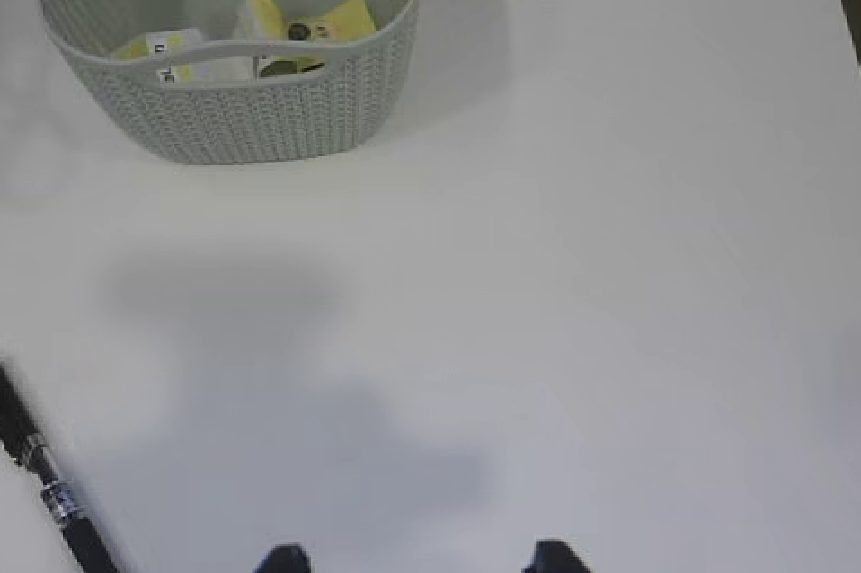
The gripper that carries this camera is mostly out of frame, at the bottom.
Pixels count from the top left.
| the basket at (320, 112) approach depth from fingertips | 0.291 meters. |
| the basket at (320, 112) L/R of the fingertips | Left. |
